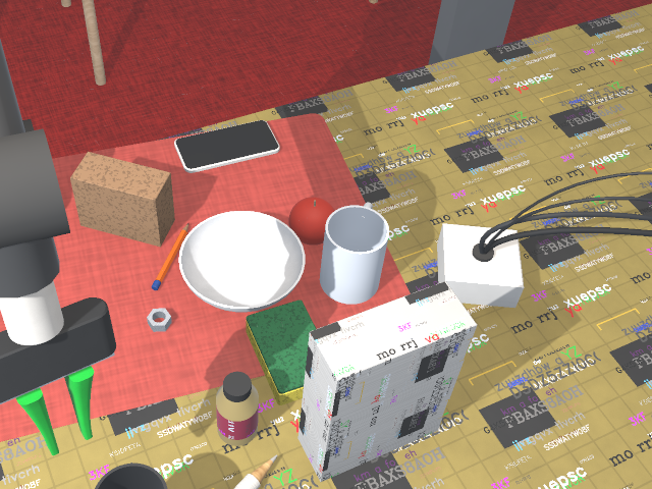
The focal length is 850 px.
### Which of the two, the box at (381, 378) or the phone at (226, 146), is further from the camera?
phone

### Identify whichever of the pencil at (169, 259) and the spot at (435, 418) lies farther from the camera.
pencil at (169, 259)

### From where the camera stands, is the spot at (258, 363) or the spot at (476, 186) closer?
spot at (258, 363)

